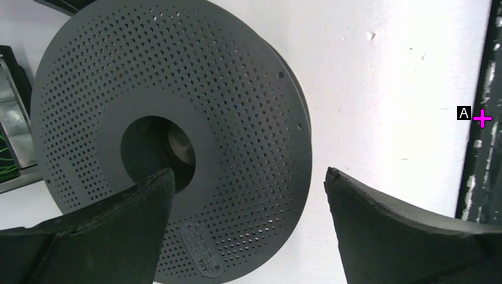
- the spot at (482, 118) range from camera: 178 millimetres
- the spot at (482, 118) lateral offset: right 164 millimetres
